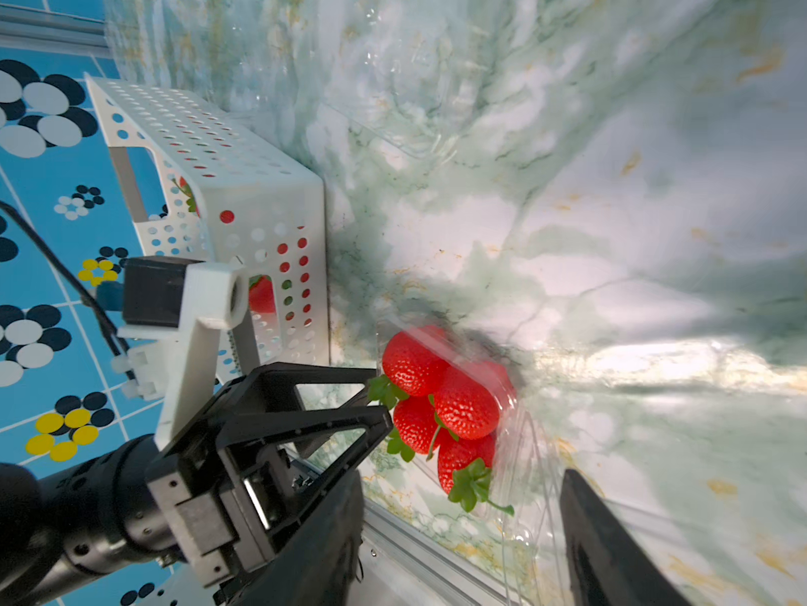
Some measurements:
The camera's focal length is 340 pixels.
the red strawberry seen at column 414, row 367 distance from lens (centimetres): 19
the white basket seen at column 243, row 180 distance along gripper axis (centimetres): 15
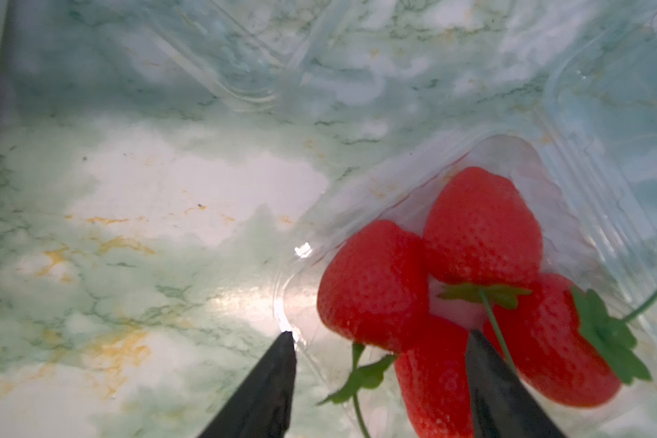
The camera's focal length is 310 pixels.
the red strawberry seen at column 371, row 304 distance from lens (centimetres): 10
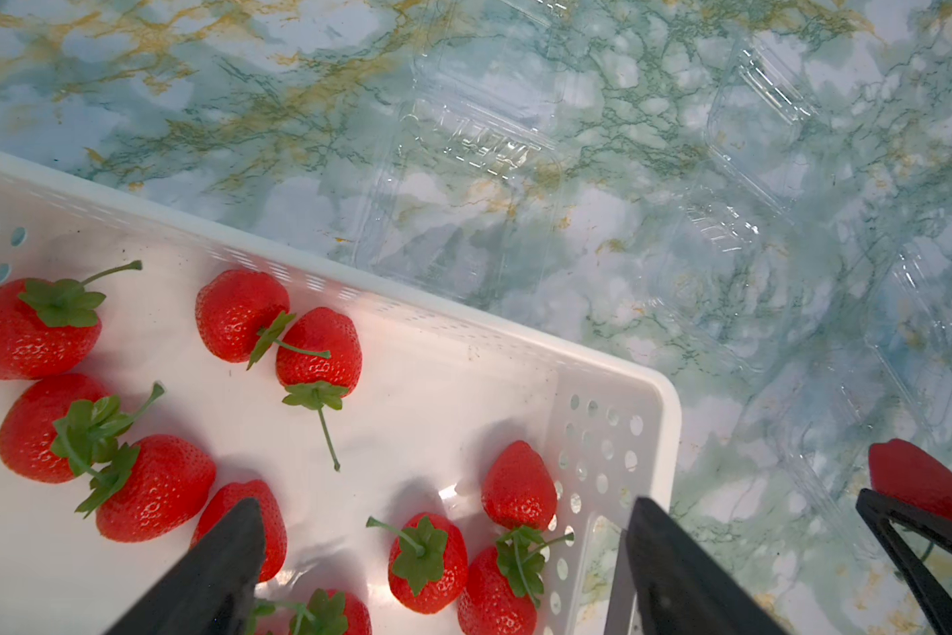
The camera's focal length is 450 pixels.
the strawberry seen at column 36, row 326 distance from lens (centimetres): 18
